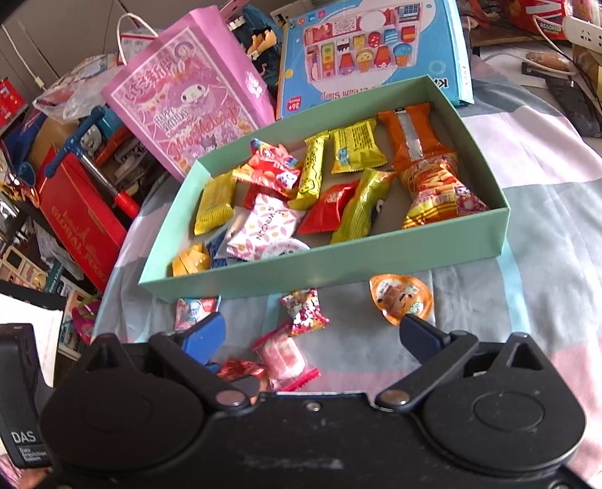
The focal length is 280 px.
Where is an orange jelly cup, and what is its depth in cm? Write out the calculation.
Location: (400, 299)
Edges: (373, 303), (431, 292)
Size in pixels = sqrt((431 - 373)**2 + (303 - 292)**2) = 59 px
Actual size ~ 4.5 cm
Depth = focal length * actual size / size in pixels = 280 * 4.5 / 59 = 21.4 cm
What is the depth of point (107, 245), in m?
0.721
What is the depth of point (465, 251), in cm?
19.3
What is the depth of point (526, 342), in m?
0.067
